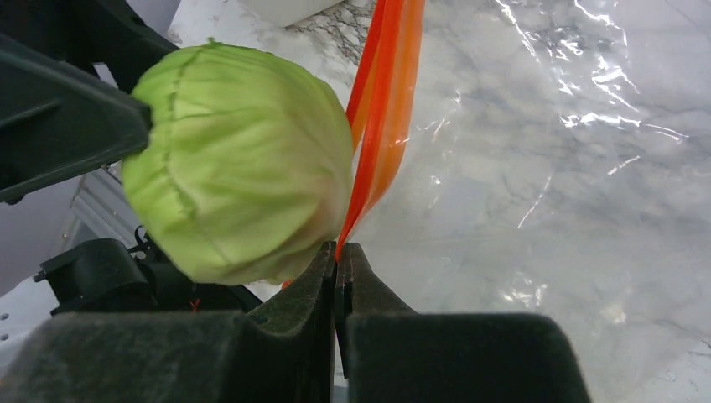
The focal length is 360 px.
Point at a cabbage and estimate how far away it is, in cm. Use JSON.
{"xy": [238, 180], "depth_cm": 11.7}
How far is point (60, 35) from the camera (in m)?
0.179
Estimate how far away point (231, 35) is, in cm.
48.2
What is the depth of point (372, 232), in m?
0.375
